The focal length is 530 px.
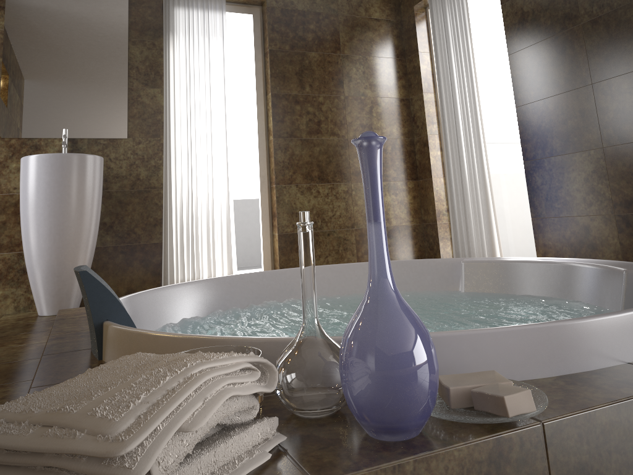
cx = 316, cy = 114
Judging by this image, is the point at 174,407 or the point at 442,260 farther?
the point at 442,260

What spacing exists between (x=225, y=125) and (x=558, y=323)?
317 cm

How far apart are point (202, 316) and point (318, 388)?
1469mm

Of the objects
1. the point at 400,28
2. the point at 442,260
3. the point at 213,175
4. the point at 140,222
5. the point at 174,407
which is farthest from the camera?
the point at 400,28

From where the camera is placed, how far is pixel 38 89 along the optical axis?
138 inches

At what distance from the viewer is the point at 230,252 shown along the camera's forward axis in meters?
3.71

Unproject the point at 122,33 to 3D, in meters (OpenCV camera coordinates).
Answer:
(-1.38, -0.58, 3.79)

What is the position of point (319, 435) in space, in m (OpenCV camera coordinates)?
(0.00, 0.44, 0.72)

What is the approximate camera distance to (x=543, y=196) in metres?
3.27

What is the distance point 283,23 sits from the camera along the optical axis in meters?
4.32

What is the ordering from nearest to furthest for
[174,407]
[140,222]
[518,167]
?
[174,407] < [140,222] < [518,167]

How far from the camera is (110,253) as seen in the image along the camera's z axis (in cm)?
347

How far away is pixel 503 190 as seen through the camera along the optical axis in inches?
168

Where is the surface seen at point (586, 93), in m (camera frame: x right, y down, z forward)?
(1.52, -0.12, 3.00)

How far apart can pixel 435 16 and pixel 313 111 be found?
124 cm

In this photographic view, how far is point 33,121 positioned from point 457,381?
11.0ft

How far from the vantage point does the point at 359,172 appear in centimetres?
430

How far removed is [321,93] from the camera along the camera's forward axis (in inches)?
170

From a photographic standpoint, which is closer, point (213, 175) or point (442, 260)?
point (442, 260)

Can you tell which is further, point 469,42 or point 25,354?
point 469,42

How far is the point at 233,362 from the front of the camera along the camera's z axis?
2.20 ft

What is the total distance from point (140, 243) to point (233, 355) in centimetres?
310

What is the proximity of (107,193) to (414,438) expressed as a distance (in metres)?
3.22
